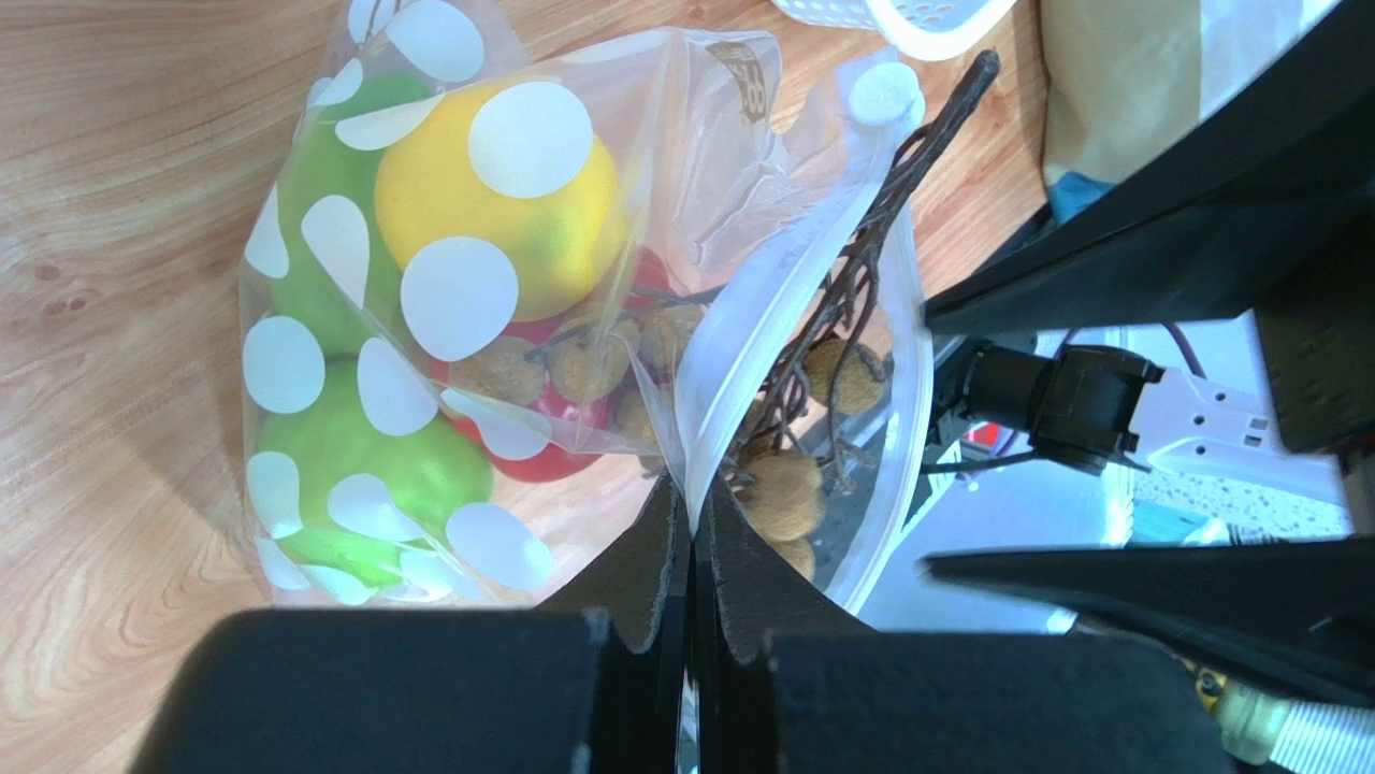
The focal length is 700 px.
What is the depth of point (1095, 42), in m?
0.483
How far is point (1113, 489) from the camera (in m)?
0.906
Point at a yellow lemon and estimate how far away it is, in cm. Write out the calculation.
Position in the image: (498, 175)
Edges: (444, 98), (559, 313)
Apparent size = √((559 − 444)² + (313 − 98)²) = 244 px
Actual size ≈ 6.1 cm
Depth = focal length × actual size ÷ apparent size = 700 × 6.1 ÷ 244 = 17.5 cm
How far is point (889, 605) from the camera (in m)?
0.596
